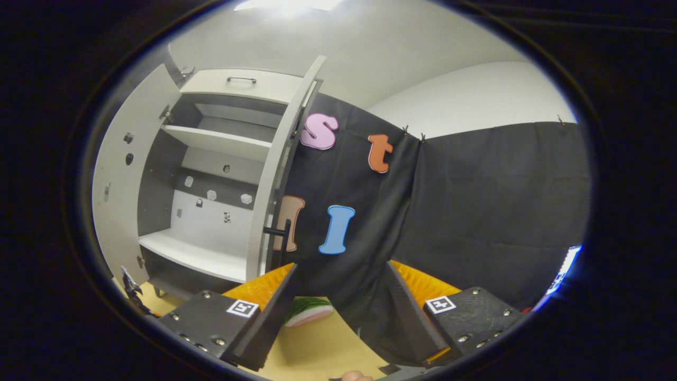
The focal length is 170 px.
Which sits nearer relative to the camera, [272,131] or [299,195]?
[272,131]

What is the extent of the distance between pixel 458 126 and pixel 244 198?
50.47 inches

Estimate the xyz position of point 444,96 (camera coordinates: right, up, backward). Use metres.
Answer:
(0.872, 0.927, -0.988)

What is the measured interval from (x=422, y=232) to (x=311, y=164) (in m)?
0.650

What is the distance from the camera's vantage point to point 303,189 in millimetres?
738

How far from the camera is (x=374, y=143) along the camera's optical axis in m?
0.854

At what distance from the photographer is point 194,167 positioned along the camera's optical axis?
48.7 centimetres

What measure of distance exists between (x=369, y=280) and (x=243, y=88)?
1091 mm

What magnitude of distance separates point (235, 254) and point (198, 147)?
0.499 m

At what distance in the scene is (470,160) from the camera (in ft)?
2.099

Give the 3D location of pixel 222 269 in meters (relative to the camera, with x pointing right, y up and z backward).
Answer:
(-0.352, -0.256, -0.370)

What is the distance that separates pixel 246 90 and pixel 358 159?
61.5 cm

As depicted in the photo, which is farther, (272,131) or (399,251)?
(399,251)

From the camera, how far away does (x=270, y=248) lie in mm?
360

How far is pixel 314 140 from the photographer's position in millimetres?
752

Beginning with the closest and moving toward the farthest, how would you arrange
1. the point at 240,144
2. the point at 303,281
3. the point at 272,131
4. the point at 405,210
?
the point at 240,144 < the point at 272,131 < the point at 303,281 < the point at 405,210

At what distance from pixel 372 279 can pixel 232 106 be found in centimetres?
108.6

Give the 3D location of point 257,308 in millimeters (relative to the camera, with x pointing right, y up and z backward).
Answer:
(-45, -72, -65)

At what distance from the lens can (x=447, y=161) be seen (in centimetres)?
75.7

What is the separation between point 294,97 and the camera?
0.565ft

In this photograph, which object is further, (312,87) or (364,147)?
(364,147)

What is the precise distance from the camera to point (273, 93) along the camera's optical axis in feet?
1.213

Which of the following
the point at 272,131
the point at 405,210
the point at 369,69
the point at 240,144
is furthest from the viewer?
the point at 369,69
